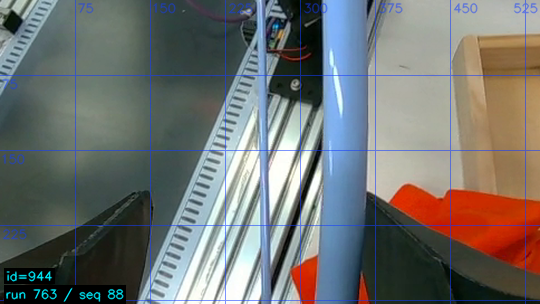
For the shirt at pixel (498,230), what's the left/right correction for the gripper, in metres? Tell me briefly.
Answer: About 0.198 m right.
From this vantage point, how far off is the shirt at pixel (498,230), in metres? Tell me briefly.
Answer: About 0.351 m.
